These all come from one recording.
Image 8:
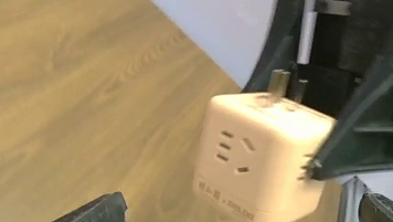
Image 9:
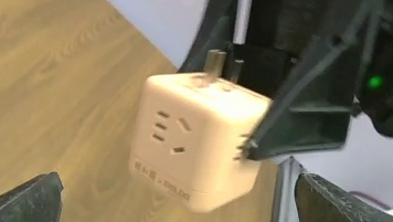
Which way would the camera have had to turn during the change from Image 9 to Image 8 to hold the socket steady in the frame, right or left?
right
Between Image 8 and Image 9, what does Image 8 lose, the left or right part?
right
